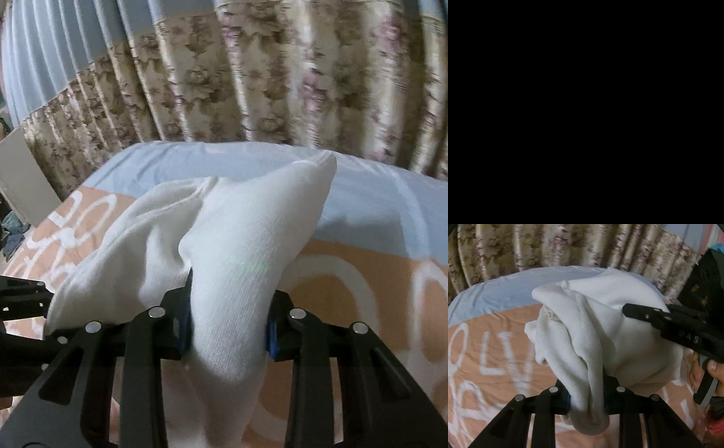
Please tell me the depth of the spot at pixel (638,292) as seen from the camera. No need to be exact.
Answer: 5 inches
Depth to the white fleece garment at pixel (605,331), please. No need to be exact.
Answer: 5 inches
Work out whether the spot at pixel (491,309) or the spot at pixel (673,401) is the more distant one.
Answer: the spot at pixel (491,309)
